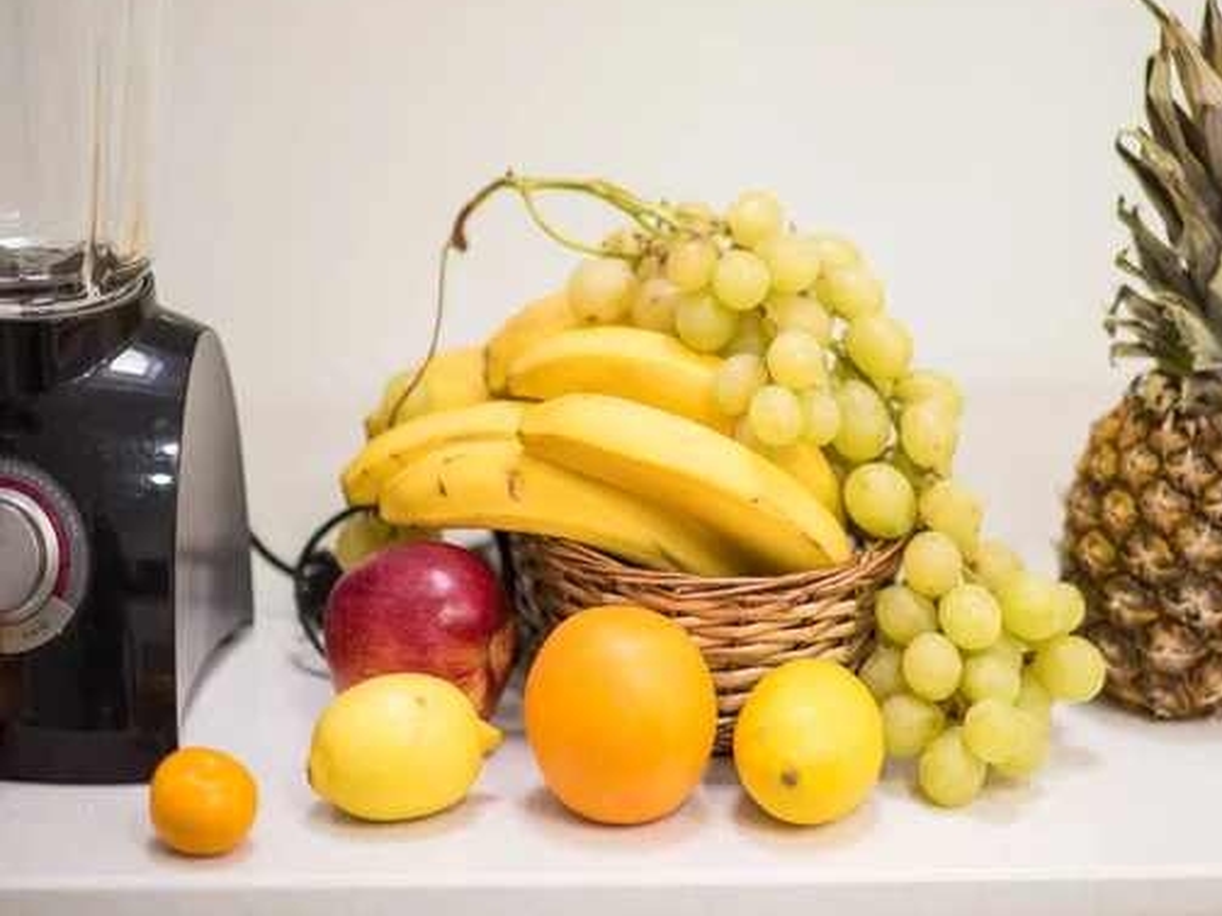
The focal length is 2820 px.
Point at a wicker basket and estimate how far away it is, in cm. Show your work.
Location: (710, 608)
Edge pixels: (516, 589), (870, 623)
Size in pixels = sqrt((870 - 516)^2 + (623 - 589)^2) = 356 px
Physical size ≈ 14.6 cm
Depth = focal length * physical size / size in pixels = 2820 * 14.6 / 356 = 115.7 cm
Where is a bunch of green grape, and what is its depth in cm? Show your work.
Location: (883, 460)
Edge pixels: (688, 207), (1043, 756)
Size in pixels = sqrt((1043 - 688)^2 + (756 - 207)^2) = 654 px
Physical size ≈ 27.2 cm
Depth = focal length * physical size / size in pixels = 2820 * 27.2 / 654 = 117.3 cm
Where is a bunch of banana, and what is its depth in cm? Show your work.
Location: (593, 458)
Edge pixels: (380, 414), (836, 501)
Size in pixels = sqrt((836 - 380)^2 + (501 - 414)^2) = 464 px
Physical size ≈ 19.4 cm
Depth = focal length * physical size / size in pixels = 2820 * 19.4 / 464 = 117.9 cm
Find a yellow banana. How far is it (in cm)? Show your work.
Location: (545, 506)
Edge pixels: (394, 477), (732, 560)
Size in pixels = sqrt((732 - 394)^2 + (560 - 477)^2) = 348 px
Physical size ≈ 14.5 cm
Depth = focal length * physical size / size in pixels = 2820 * 14.5 / 348 = 117.5 cm
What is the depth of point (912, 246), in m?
1.628
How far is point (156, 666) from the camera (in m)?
1.146
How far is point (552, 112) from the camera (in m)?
1.624
